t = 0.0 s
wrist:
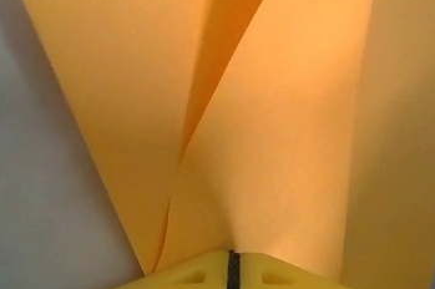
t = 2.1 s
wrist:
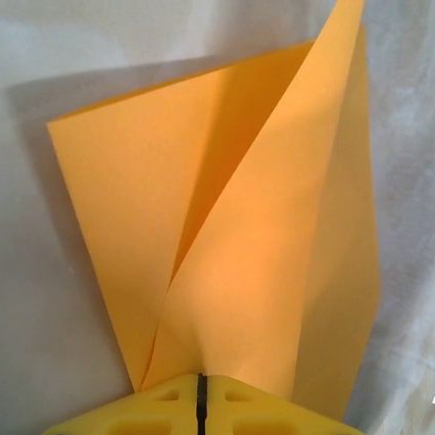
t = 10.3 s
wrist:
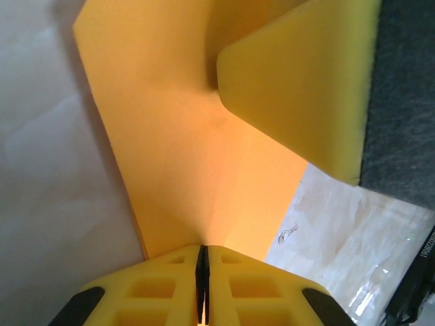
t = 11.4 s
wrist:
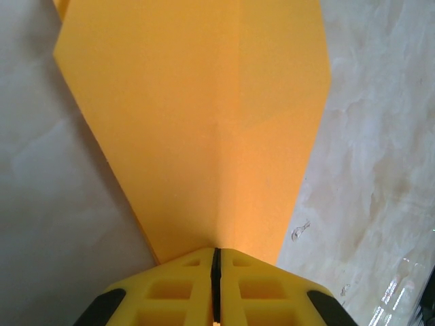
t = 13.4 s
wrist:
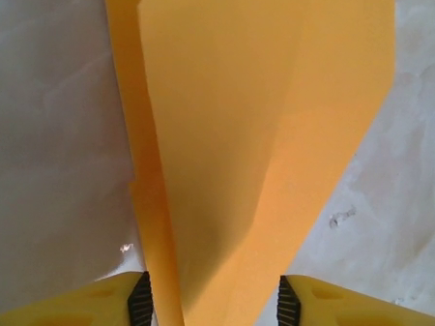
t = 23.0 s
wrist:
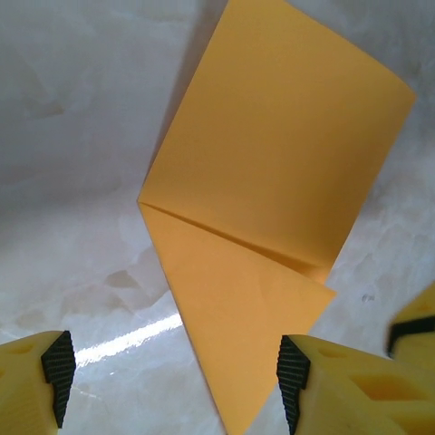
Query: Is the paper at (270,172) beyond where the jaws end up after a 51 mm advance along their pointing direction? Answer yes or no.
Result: yes
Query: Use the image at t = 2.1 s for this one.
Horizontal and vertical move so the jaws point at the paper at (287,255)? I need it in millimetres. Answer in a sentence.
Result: Aiming the tool tip at the paper at (287,255) without moving forward requires 22 mm right and 24 mm up.
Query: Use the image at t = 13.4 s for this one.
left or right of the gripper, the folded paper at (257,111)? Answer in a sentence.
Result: To bring the tool in line with the folded paper at (257,111), nudge it right.
